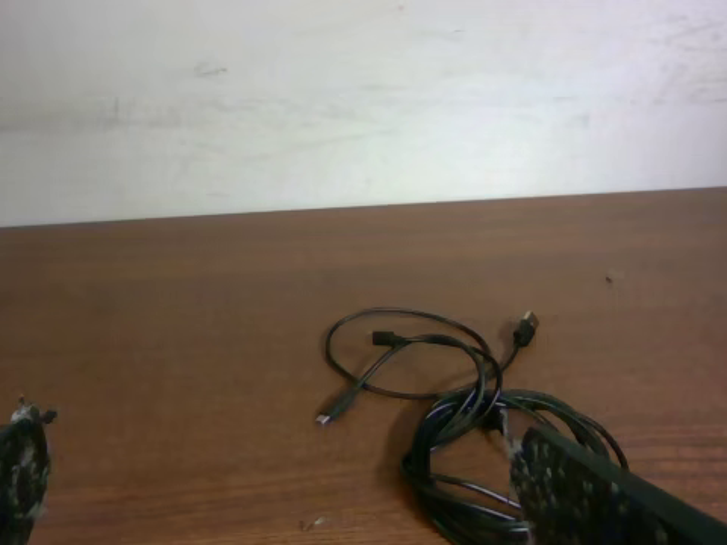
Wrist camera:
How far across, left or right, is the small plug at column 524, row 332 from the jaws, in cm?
Right 18.5 cm
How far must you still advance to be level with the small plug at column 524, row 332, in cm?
25.9 cm
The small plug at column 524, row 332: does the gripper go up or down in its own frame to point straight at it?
Down
